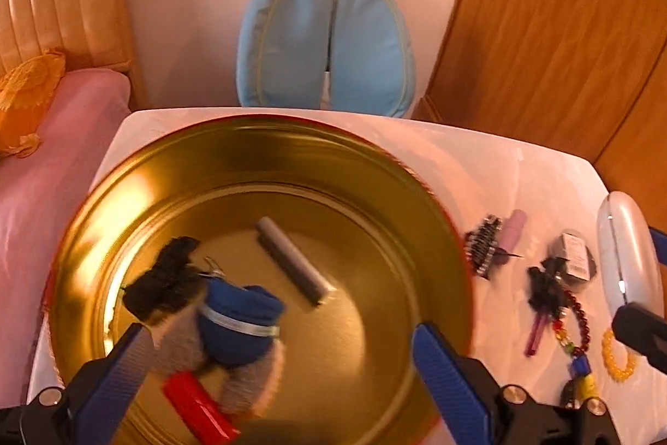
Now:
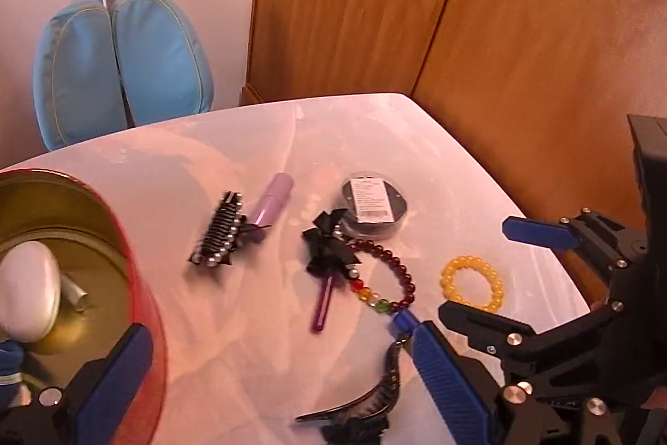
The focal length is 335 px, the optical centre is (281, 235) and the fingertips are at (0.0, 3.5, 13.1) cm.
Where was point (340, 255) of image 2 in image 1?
[559, 297]
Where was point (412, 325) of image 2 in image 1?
[585, 369]
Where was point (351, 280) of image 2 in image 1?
[556, 320]
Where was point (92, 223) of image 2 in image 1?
[365, 199]
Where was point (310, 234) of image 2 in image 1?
[534, 272]
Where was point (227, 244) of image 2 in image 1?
[487, 261]
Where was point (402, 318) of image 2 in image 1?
[580, 362]
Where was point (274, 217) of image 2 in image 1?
[513, 247]
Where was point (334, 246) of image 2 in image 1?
[556, 288]
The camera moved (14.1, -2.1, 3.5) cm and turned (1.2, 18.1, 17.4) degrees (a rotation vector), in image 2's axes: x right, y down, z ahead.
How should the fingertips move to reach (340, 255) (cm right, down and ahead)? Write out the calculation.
In image 1: (559, 297)
Lens distortion: too large to triangulate
Estimated depth ≈ 27.7 cm
Right of the camera = (x − centre x) × depth / focal length = (340 − 281) × 27.7 / 335 = 4.9 cm
Down from the camera = (y − centre y) × depth / focal length = (255 − 235) × 27.7 / 335 = 1.7 cm
From the fingertips = (right, down, depth) − fingertips = (4.9, 1.7, 27.7) − (0.0, 3.5, 13.1) = (4.9, -1.8, 14.6) cm
Between the fingers? no
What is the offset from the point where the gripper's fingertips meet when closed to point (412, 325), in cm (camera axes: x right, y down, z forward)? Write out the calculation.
In image 1: (585, 369)
Lens distortion: too large to triangulate
Estimated depth ≈ 25.4 cm
Right of the camera ≈ 10.8 cm
Down from the camera ≈ 7.4 cm
From the fingertips = (right, down, depth) − fingertips = (10.8, 7.4, 25.4) − (0.0, 3.5, 13.1) = (10.8, 3.9, 12.3) cm
Between the fingers? no
